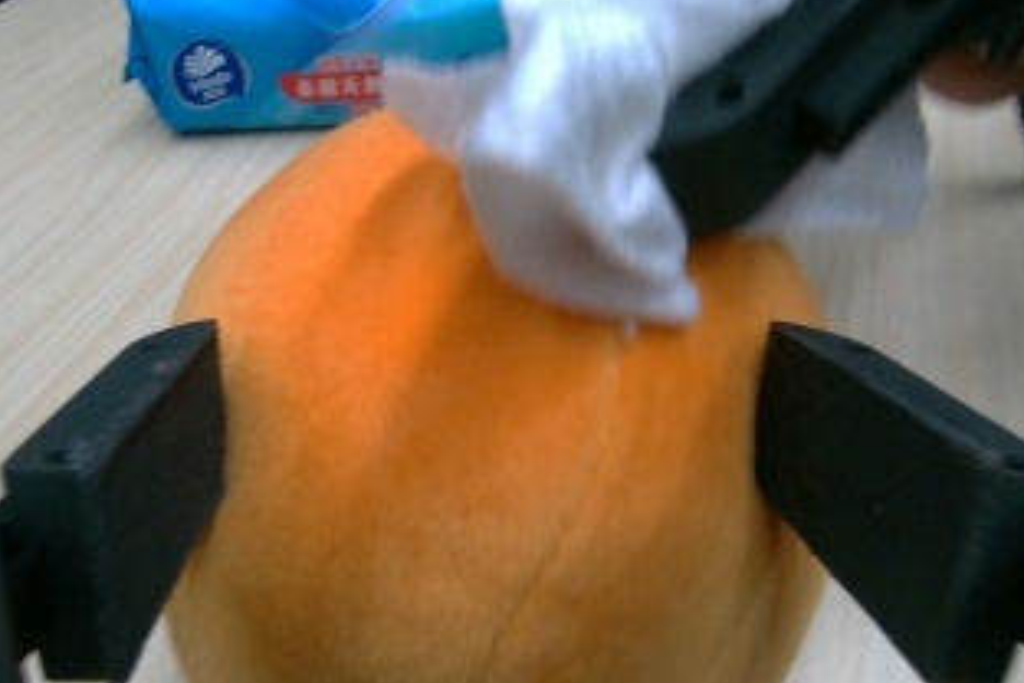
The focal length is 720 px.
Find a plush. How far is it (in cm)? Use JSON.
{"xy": [497, 540], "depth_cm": 7.5}
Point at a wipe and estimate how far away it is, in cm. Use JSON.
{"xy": [546, 113], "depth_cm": 7.2}
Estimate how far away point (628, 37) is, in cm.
7.4
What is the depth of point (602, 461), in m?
0.08
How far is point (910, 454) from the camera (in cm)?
6.8
